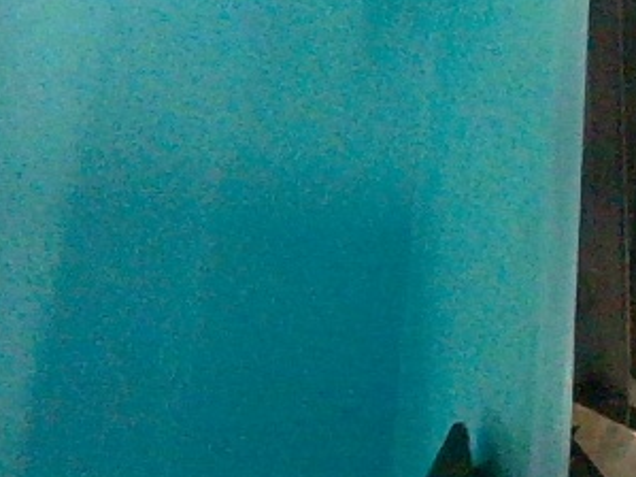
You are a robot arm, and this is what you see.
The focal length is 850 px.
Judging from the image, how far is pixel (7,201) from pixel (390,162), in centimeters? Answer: 8.2
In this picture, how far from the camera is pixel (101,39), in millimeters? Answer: 197
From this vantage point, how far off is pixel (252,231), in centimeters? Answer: 18.7
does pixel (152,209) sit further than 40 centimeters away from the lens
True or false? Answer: False.
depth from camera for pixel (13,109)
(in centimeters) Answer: 19.5
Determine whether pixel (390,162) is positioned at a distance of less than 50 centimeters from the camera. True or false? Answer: True.
